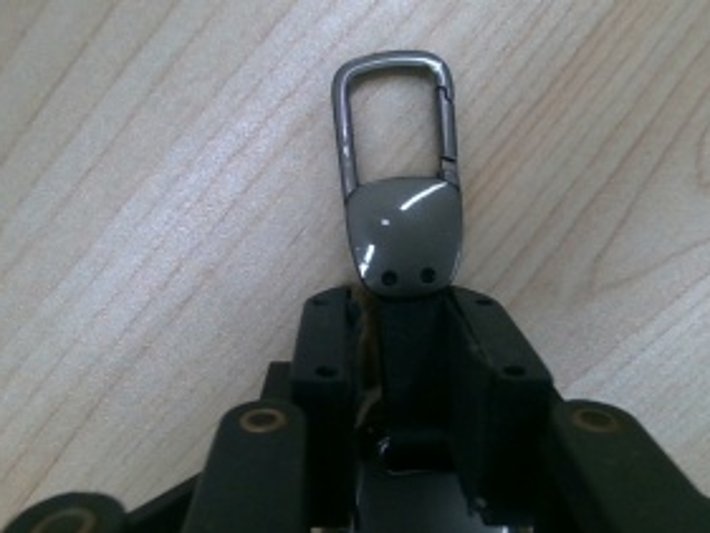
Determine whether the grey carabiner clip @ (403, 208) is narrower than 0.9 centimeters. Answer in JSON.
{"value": false}

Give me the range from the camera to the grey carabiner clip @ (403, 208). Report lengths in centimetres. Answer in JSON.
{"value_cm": 8.4}

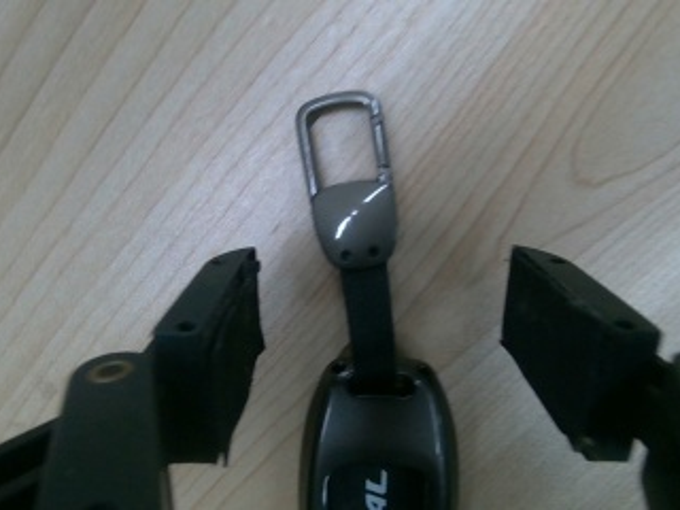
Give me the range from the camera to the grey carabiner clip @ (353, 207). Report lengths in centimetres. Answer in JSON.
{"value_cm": 11.0}

